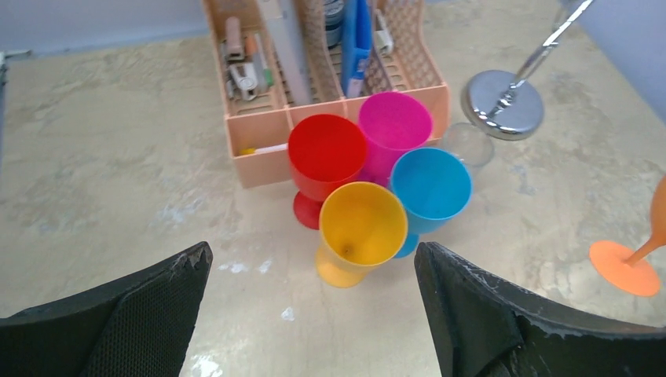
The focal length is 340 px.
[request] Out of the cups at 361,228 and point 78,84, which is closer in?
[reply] The cups at 361,228, by the look of it.
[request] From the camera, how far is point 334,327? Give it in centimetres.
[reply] I'd estimate 43.0 cm.
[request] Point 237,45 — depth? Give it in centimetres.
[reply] Somewhere near 57.8 cm.
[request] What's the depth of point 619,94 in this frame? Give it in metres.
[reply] Close to 0.658 m.
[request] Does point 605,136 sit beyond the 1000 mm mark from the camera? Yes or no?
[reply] no
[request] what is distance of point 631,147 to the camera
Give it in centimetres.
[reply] About 60.5 cm.
